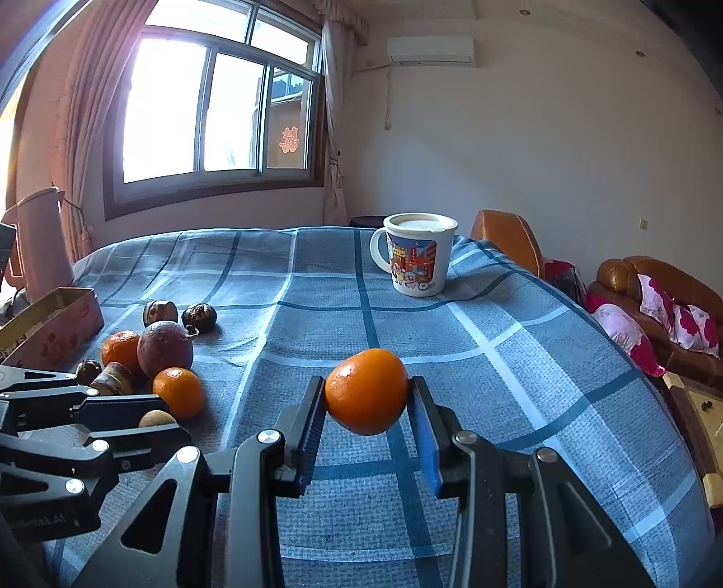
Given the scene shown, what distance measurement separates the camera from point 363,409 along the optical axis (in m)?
0.100

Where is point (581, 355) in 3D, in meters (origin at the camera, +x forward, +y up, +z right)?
(0.168, -0.034, 0.171)

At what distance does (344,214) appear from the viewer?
2.411 meters

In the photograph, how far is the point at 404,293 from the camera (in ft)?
1.218

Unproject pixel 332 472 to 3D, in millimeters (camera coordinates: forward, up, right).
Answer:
(136, -90, -18)

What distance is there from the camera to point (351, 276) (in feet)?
1.350

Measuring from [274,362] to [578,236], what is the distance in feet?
8.349

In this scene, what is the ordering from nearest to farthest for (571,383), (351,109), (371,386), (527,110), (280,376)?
(371,386)
(571,383)
(280,376)
(527,110)
(351,109)

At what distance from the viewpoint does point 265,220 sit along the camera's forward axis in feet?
5.876

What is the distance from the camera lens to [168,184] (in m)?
1.078

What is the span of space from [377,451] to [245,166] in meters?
1.988

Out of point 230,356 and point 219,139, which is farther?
point 219,139

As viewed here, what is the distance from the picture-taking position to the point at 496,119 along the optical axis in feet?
5.588

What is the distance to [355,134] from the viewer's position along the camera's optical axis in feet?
7.346

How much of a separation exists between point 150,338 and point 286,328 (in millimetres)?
134

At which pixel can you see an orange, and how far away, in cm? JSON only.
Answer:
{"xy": [367, 391], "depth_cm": 10.2}

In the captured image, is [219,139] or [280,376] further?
[219,139]

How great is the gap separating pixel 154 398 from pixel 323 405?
10.0cm
